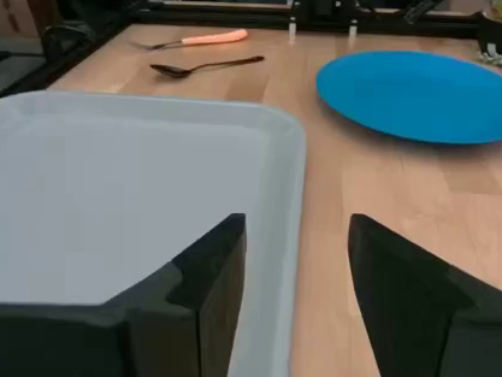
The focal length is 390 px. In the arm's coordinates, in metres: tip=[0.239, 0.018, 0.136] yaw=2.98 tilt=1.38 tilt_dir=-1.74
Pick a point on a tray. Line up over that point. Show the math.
Tray: pixel (53, 196)
Where the gripper would land: below the image
Gap right in the image ≈ -0.190 m
Gap up in the image ≈ 0.194 m
Image right, in the arm's axes = (cos(yaw), sin(yaw)) = (cos(2.98), sin(2.98)) = (-0.987, 0.161)
Image up, in the arm's axes = (-sin(yaw), cos(yaw)) = (-0.161, -0.987)
Move = gap right · image right + gap up · image up = -0.190 · (-0.987, 0.161) + 0.194 · (-0.161, -0.987) = (0.156, -0.222) m
Target = tip + move = (0.239, 0.018) + (0.156, -0.222) = (0.395, -0.204) m
Length of the move = √(0.156² + (-0.222)²) = 0.271 m
Lined up to begin with (within 0.02 m)? 0.271 ≥ 0.02, so no
